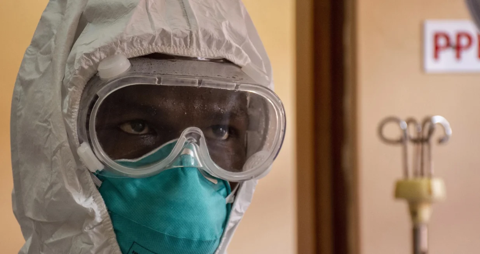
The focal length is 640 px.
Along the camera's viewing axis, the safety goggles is 51.9 cm out.
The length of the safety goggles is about 16.5 cm.
